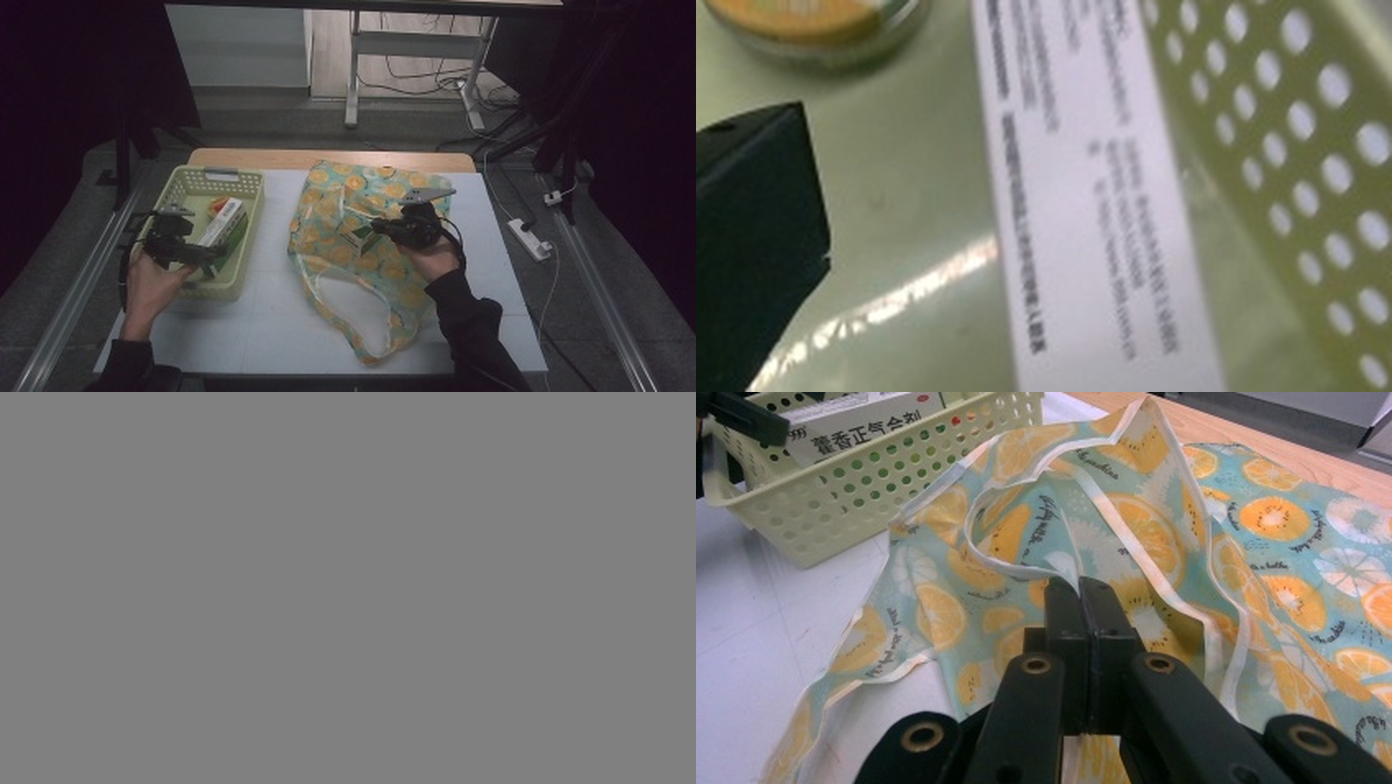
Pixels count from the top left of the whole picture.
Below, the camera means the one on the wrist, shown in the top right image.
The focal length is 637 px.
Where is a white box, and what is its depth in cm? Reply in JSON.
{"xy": [1089, 156], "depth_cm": 9.7}
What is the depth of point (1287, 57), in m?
0.147
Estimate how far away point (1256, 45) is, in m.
0.156
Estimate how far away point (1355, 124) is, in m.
0.135
